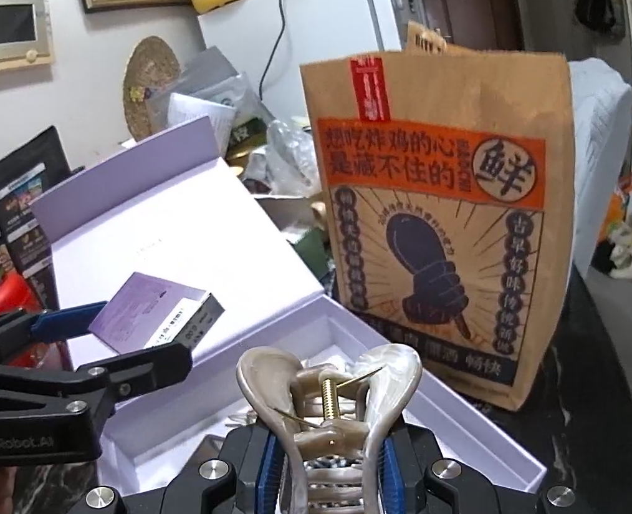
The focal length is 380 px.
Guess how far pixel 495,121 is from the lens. 157 millimetres
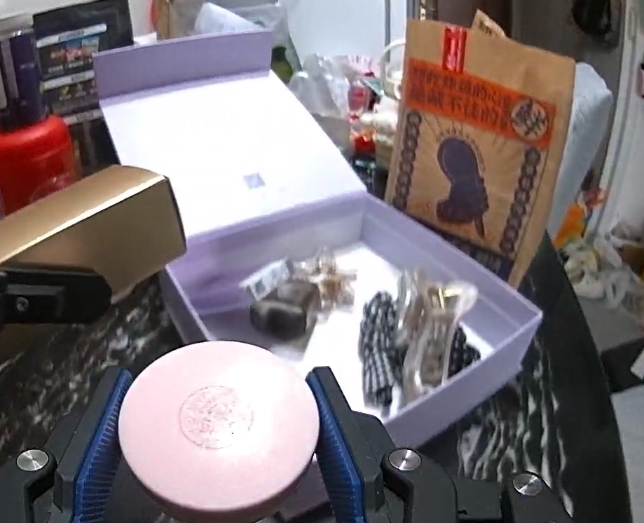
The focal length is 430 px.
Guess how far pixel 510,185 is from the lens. 344 millimetres
